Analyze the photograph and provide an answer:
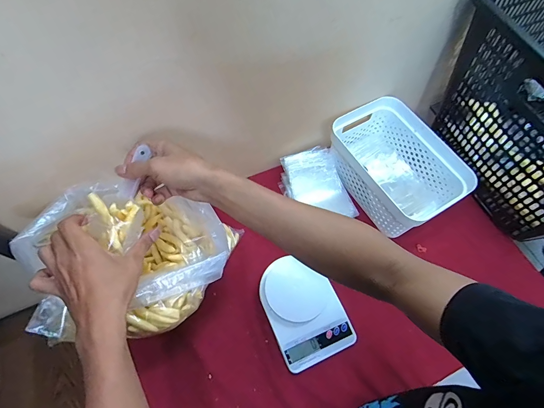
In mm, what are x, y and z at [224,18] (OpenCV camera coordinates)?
(-57, -221, 375)

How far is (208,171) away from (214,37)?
16.7 centimetres

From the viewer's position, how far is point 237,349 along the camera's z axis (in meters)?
0.541

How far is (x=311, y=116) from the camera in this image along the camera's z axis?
64.0cm

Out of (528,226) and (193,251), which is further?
(528,226)

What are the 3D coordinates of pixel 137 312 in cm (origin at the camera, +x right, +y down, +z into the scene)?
(-17.9, 14.5, 41.8)

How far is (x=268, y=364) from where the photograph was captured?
1.746ft

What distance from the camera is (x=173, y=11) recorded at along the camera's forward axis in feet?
1.089

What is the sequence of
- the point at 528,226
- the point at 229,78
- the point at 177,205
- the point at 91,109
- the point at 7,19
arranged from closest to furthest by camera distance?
1. the point at 7,19
2. the point at 91,109
3. the point at 229,78
4. the point at 177,205
5. the point at 528,226

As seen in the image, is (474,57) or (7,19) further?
(474,57)

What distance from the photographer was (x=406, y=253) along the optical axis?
1.177 feet

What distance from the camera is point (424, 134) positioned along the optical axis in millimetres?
650

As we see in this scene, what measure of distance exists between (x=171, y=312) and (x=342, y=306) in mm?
300

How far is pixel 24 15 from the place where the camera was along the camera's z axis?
282mm

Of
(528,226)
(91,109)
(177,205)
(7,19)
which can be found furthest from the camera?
(528,226)

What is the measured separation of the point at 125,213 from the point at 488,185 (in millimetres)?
670

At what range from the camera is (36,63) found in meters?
0.322

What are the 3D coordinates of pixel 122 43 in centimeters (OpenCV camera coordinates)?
(-16.0, -17.2, 33.7)

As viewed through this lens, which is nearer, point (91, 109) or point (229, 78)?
point (91, 109)

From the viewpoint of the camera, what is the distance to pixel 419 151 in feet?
2.227

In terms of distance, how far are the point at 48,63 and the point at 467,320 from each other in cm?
47.8

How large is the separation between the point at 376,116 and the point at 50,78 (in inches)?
23.84

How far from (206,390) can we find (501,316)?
442 millimetres
